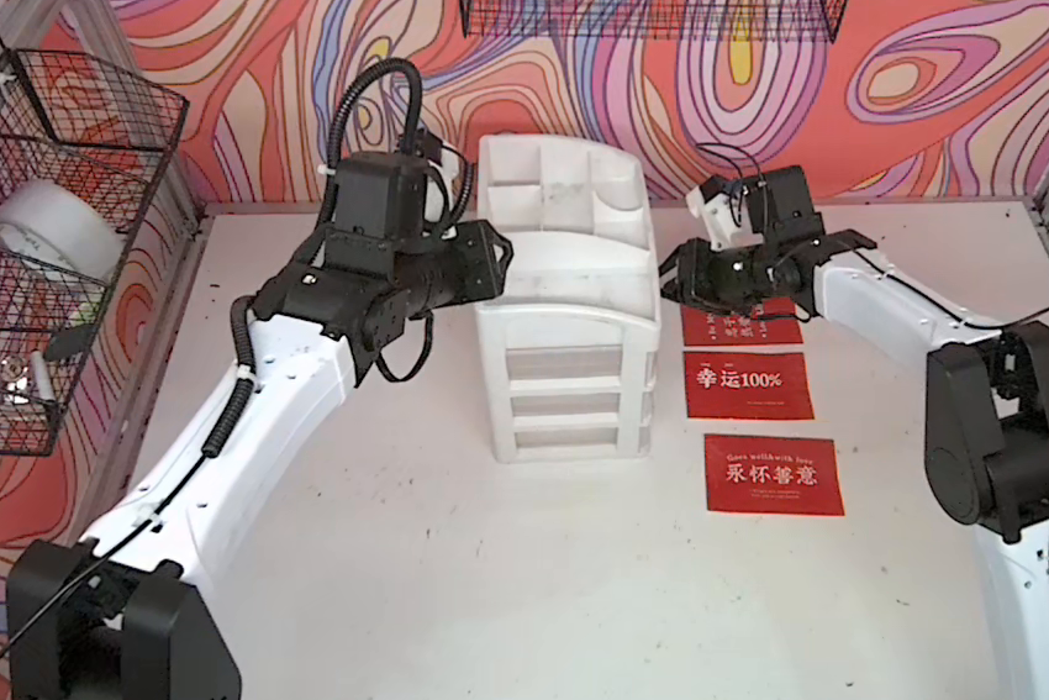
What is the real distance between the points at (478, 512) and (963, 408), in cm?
52.4
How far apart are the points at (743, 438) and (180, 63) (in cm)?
80.0
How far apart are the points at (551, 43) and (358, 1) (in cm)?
22.7
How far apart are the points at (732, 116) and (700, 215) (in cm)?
23.9
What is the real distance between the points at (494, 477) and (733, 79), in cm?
56.6
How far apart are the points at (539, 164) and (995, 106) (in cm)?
63.0
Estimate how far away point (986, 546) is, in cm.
63.6
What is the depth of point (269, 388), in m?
0.524
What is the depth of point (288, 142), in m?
1.184
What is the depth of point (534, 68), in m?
1.112
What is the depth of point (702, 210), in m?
0.986
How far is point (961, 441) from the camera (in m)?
0.609
